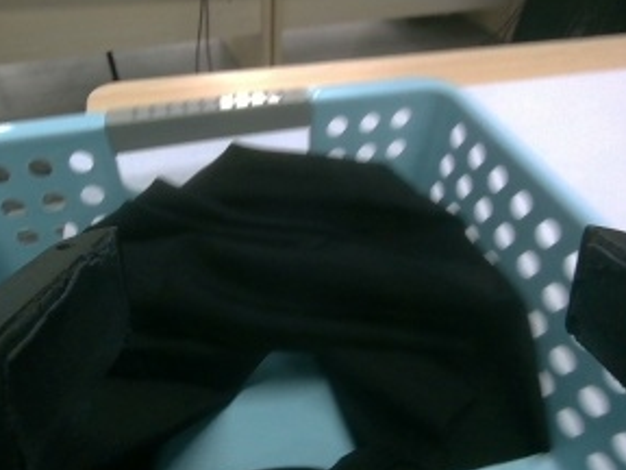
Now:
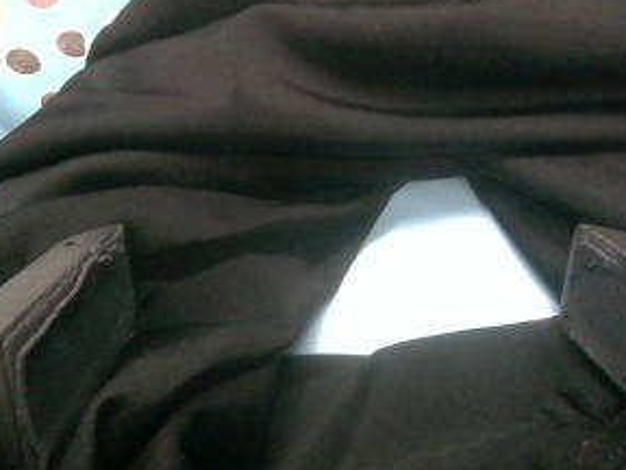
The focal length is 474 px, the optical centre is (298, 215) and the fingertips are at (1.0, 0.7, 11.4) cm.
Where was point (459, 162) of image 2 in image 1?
[307, 343]
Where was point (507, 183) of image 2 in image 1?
[337, 364]
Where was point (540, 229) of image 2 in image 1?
[353, 398]
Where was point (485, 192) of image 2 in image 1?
[326, 364]
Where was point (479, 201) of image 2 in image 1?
[322, 370]
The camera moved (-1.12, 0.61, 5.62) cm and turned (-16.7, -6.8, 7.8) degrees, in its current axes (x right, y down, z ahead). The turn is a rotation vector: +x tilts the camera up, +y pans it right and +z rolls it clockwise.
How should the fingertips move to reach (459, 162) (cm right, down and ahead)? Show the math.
Same point in image 1: (307, 343)
Lens distortion: small
Corrected for the turn = (307, 343) rotated by (16.7, 6.8, -7.8) degrees = (370, 197)
Disparity in x = 370 - 459 = -89 px
Pixels from centre = 370 - 298 = 72 px
Depth = (focal length · move right - pixels from centre · move ahead) / disparity = (474 · (-1.12) - 72 · 5.62) / (-89) = (-530.88 - 404.64) / (-89) = -935.52 / (-89) = 10.5 cm
Right of the camera = (x - centre x) · depth / focal length = (459 - 298) · 10.5 / 474 = 3.6 cm
Down from the camera = (y - centre y) · depth / focal length = (162 - 215) · 10.5 / 474 = -1.2 cm
Offset = (right, down, depth) - fingertips = (3.6, -1.2, 10.5) - (1.0, 0.7, 11.4) = (2.6, -1.9, -0.9) cm
Between the fingers? no
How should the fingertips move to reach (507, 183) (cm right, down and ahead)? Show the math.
Same point in image 1: (337, 364)
Lens distortion: small
Corrected for the turn = (337, 364) rotated by (16.7, 6.8, -7.8) degrees = (402, 213)
Disparity in x = 402 - 507 = -105 px
Pixels from centre = 402 - 298 = 104 px
Depth = (focal length · move right - pixels from centre · move ahead) / disparity = (474 · (-1.12) - 104 · 5.62) / (-105) = (-530.88 - 584.48) / (-105) = -1115.36 / (-105) = 10.6 cm
Right of the camera = (x - centre x) · depth / focal length = (507 - 298) · 10.6 / 474 = 4.7 cm
Down from the camera = (y - centre y) · depth / focal length = (183 - 215) · 10.6 / 474 = -0.7 cm
Offset = (right, down, depth) - fingertips = (4.7, -0.7, 10.6) - (1.0, 0.7, 11.4) = (3.7, -1.4, -0.8) cm
Between the fingers? maybe
